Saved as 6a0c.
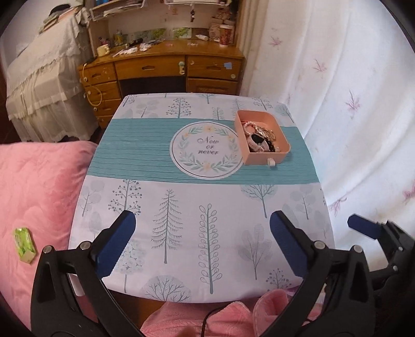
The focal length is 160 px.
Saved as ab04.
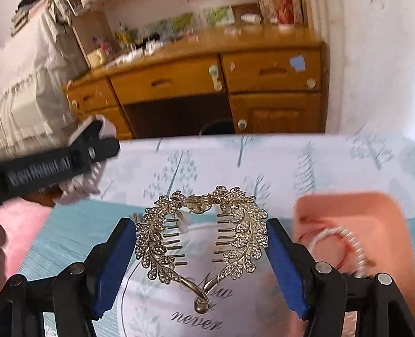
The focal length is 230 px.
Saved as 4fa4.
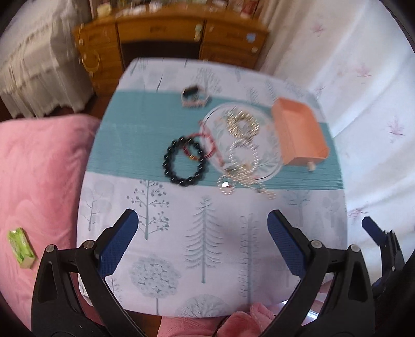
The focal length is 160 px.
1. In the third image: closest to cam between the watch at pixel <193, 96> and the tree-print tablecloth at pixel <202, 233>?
Pretty sure it's the tree-print tablecloth.
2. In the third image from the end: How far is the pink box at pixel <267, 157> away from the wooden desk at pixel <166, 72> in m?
Somewhere around 0.888 m.
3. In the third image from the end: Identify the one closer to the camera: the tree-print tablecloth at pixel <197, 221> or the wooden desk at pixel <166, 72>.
The tree-print tablecloth is the nearer one.
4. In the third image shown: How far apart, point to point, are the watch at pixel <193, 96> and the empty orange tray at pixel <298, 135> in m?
Close to 0.302 m.
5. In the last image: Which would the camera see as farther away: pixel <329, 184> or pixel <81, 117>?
That would be pixel <81, 117>.
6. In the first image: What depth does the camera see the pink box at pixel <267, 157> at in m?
Close to 0.379 m.
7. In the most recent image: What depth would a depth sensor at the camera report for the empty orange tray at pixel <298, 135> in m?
0.376 m or so.
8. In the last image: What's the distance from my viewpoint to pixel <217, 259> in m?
Depth: 0.237 m.
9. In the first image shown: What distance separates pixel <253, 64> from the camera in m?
Approximately 0.683 m.
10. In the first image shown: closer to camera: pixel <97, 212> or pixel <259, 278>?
Going with pixel <259, 278>.
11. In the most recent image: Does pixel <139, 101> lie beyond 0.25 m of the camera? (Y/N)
Y
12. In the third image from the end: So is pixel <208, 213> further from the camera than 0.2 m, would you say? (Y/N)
Y
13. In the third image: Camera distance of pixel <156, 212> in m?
Around 0.254 m.
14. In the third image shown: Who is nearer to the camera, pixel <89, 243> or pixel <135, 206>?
That would be pixel <89, 243>.
